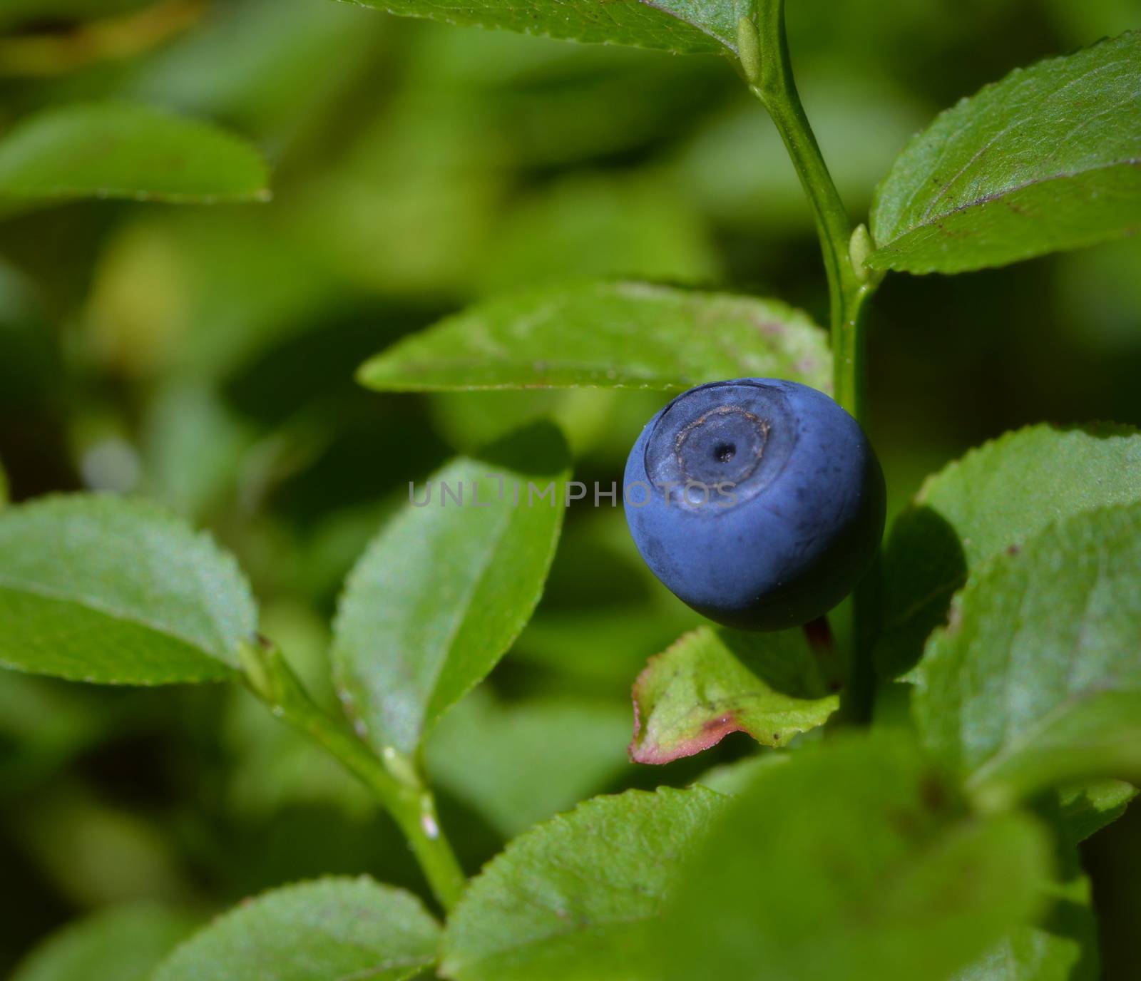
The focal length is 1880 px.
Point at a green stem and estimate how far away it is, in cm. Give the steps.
Location: (359, 764)
Opposite edges: (245, 646), (465, 885)
Size in the image = √((465 - 245)² + (885 - 646)²) = 325 px
True size ≈ 1.1 cm
Depth = focal length × true size / size in the image = 1880 × 1.1 / 325 = 6.4 cm
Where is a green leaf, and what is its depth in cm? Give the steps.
Location: (605, 343)
Opposite edges: (362, 368), (824, 336)
Size in the image = √((824 - 362)² + (368 - 336)²) = 463 px
True size ≈ 1.6 cm
Depth = focal length × true size / size in the image = 1880 × 1.6 / 463 = 6.5 cm
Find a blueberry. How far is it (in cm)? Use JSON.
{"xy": [756, 501], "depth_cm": 5.3}
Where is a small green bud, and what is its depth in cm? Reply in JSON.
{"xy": [749, 50], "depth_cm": 5.8}
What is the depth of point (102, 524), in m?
0.07
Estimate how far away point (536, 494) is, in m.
0.07
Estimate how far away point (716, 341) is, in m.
0.07
